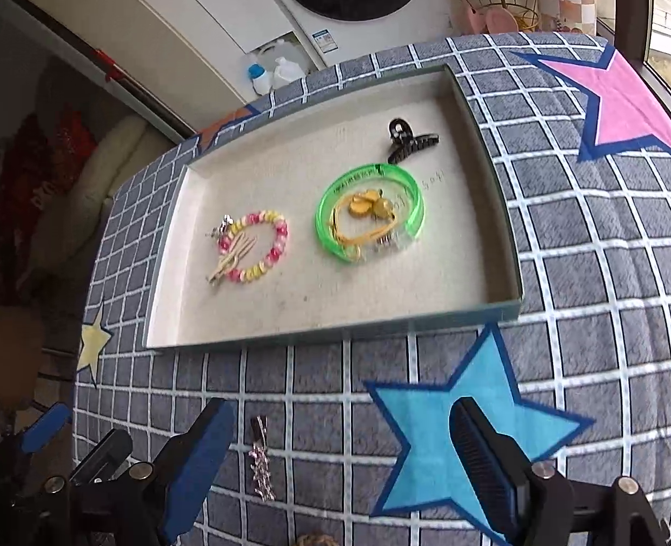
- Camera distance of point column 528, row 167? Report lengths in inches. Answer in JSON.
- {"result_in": 7.9}
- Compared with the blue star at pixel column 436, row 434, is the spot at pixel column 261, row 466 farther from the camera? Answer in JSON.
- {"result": true}
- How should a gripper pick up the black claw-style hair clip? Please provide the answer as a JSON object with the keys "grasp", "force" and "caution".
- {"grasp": "close the jaws around the body of the clip from above", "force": "gentle", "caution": "avoid bending or snapping the teeth"}
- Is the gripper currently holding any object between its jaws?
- No, the gripper's jaws are open and are not holding anything.
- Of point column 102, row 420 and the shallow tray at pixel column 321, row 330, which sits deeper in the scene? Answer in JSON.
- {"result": "point column 102, row 420"}
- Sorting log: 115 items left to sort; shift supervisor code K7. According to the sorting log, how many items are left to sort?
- There are 115 items left to sort.
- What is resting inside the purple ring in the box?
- The ring is green, not purple.
